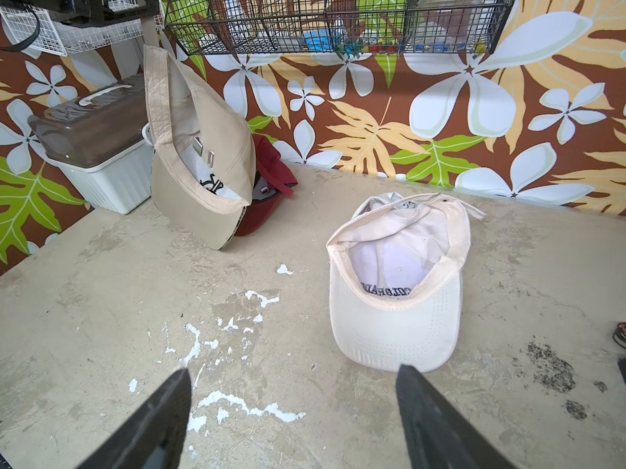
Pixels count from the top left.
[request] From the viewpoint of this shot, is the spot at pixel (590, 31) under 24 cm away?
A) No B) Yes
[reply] A
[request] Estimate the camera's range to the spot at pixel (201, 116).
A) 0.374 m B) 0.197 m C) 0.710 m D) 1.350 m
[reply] A
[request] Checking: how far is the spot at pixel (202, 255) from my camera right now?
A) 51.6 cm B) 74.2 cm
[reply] A
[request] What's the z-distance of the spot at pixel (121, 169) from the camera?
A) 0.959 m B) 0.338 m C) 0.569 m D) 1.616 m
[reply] C
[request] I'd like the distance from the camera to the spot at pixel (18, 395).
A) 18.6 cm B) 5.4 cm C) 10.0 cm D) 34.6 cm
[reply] D
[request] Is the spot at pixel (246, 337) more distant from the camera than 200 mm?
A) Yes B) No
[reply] A
